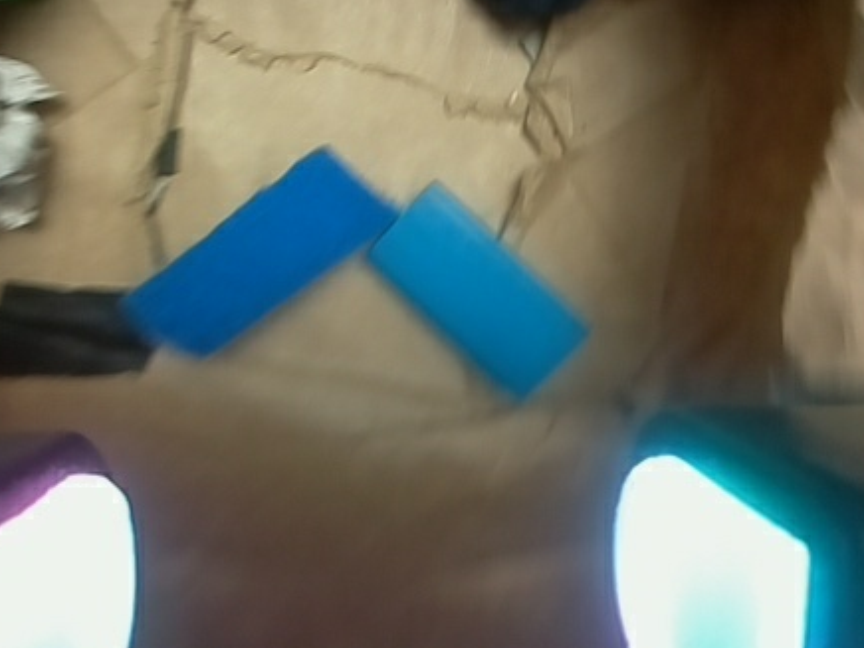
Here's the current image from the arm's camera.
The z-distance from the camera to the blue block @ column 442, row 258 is 19 cm.
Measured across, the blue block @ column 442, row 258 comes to 3 cm.
